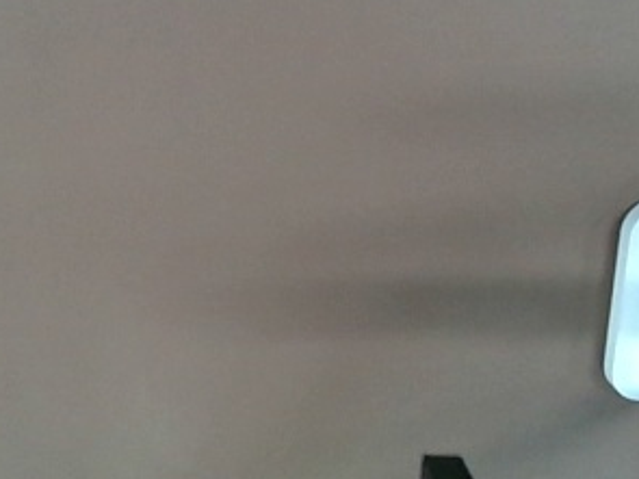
For the spot at (x=343, y=79) and the spot at (x=367, y=425), whose distance to the camera is larger?
A. the spot at (x=343, y=79) B. the spot at (x=367, y=425)

B. the spot at (x=367, y=425)

How far is the spot at (x=399, y=14) from where the picture was taken?
A. 14 inches B. 22 inches

B. 22 inches

Depth check: which is nearer the camera, the spot at (x=83, y=135) or the spot at (x=544, y=289)?
A. the spot at (x=83, y=135) B. the spot at (x=544, y=289)

A. the spot at (x=83, y=135)

